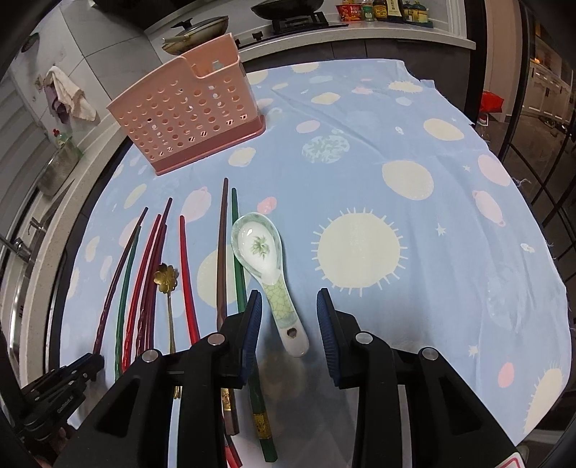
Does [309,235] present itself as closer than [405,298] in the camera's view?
No

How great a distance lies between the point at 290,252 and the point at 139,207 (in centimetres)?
24.4

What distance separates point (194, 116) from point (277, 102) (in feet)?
0.487

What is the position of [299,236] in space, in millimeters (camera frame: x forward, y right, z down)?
(174, 8, -4)

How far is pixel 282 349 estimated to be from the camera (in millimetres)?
134

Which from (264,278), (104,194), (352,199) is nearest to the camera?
(264,278)

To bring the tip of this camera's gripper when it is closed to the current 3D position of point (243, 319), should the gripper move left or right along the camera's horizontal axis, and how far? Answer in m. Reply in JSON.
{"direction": "left", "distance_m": 0.021}

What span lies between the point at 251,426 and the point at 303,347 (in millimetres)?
68

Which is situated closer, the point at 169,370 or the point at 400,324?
the point at 169,370

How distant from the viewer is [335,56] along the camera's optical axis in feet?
1.801

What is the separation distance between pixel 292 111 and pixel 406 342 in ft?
1.025

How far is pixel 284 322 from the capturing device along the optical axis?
0.136 meters

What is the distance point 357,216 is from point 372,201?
0.021 metres

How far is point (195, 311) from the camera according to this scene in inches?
6.44

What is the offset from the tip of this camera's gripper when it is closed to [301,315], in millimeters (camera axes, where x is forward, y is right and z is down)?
(14, 7, 12)

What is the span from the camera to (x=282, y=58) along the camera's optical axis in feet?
1.809

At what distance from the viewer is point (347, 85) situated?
0.304m

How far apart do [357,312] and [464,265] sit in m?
0.090

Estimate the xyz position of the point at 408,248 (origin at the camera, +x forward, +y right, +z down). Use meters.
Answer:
(0.146, 0.087, 0.005)

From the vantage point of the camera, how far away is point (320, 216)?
179mm

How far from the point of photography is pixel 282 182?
21.0 cm

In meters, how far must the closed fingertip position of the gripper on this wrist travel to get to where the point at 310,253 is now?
0.047

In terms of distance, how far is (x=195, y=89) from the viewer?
7.81 inches

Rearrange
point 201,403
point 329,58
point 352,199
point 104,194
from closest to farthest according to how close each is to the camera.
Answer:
point 201,403 → point 352,199 → point 104,194 → point 329,58

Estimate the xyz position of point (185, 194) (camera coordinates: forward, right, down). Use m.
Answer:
(0.244, -0.125, -0.058)

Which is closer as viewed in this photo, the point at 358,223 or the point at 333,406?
the point at 333,406

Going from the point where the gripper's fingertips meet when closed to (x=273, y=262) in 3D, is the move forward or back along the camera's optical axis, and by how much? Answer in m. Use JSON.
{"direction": "forward", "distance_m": 0.029}
